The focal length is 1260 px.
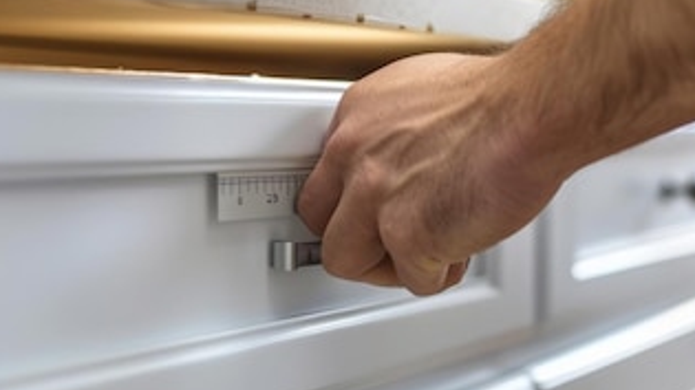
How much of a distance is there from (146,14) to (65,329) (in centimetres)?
12

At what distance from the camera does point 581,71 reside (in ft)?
1.48

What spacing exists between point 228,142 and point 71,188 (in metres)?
0.07

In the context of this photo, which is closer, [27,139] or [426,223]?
[27,139]

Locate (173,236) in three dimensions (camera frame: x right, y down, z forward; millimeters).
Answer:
(-61, 15, 446)

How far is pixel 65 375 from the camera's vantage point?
40 cm

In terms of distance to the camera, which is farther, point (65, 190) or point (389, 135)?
point (389, 135)

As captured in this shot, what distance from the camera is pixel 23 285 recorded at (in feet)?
1.28

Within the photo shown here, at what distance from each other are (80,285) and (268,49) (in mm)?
213

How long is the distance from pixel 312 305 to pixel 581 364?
25 cm

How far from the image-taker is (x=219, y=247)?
471 millimetres

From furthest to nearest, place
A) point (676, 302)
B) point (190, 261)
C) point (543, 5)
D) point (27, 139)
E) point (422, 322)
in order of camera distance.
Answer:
point (676, 302)
point (543, 5)
point (422, 322)
point (190, 261)
point (27, 139)

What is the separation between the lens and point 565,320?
72 centimetres

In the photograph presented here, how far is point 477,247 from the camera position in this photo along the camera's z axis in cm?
51

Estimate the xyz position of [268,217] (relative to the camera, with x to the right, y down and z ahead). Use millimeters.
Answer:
(-31, 9, 494)

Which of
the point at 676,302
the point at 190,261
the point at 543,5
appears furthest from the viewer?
the point at 676,302

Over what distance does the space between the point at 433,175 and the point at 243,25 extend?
95 mm

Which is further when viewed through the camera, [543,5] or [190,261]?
[543,5]

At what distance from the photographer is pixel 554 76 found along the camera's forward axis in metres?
0.46

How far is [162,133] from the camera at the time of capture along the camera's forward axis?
430 millimetres

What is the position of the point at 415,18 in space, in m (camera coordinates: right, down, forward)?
(0.03, -0.08, 0.56)

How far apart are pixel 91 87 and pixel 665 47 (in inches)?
7.5

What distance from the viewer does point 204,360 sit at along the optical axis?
45 centimetres
